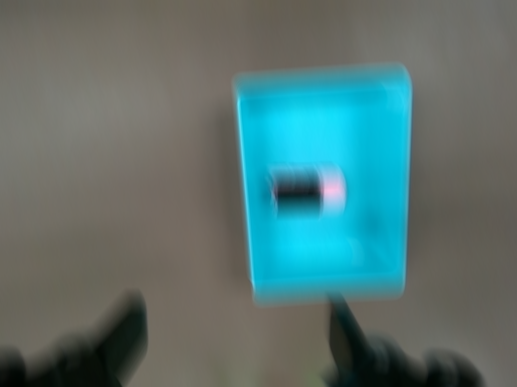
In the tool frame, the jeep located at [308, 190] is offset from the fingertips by 9 centimetres to the right, 3 centimetres up and 36 centimetres forward.
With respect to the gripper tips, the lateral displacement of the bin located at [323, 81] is 10 centimetres to the right.
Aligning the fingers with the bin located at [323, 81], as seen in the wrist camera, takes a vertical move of 18 centimetres up.
